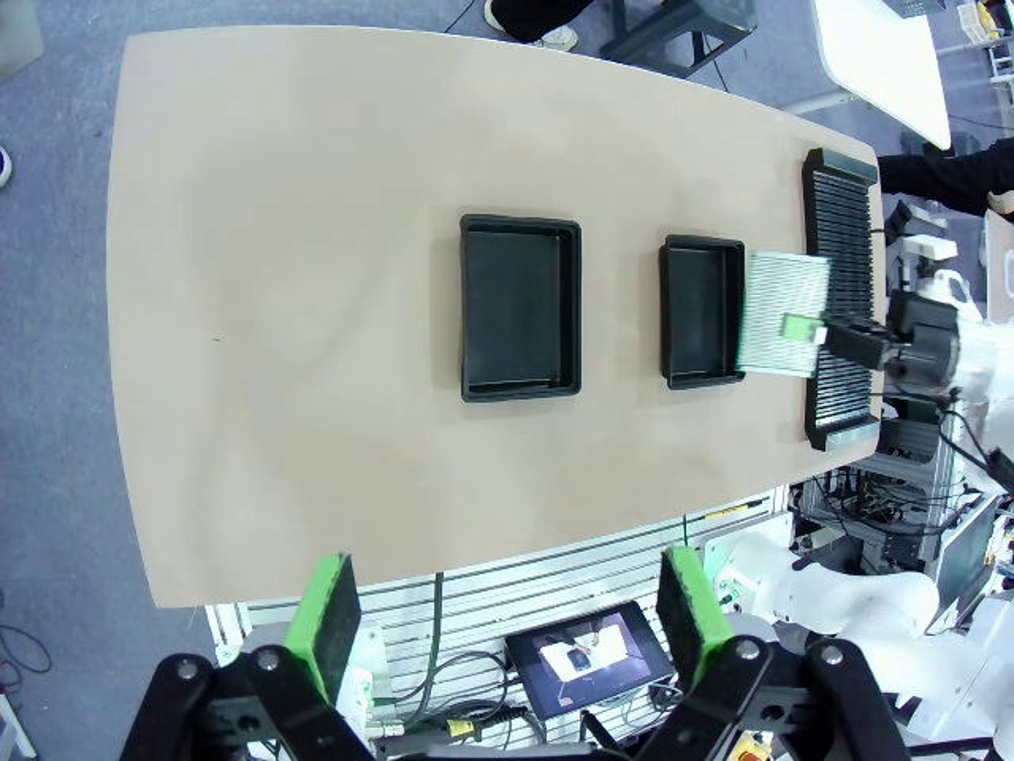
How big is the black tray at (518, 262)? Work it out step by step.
Physical span ≈ 18.7 cm
Edge pixels: (520, 219), (520, 397)
Span in the image = 397 - 219 = 178 px
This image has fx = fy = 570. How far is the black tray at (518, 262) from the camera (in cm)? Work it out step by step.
Depth = focal length * physical span / span in the image = 570 * 18.7 / 178 = 59.9 cm
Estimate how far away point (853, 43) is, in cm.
83.2
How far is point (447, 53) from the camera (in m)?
0.54
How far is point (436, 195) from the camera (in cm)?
56.2
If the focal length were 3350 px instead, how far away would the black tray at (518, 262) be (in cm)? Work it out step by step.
Depth = focal length * physical span / span in the image = 3350 * 18.7 / 178 = 351.9 cm
